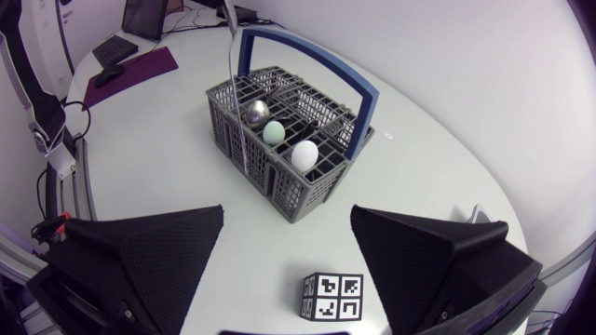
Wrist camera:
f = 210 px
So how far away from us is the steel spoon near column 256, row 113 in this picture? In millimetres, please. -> The steel spoon near column 256, row 113 sits about 244 millimetres away.
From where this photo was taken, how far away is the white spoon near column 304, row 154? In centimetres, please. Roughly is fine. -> I'd estimate 21 centimetres.
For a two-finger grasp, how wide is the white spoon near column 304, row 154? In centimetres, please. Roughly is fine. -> It measures about 3 centimetres.
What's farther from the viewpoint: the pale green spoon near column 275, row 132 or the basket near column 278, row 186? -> The more distant is the basket.
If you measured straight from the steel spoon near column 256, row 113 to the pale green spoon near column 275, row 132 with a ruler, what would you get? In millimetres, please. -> Somewhere around 39 millimetres.
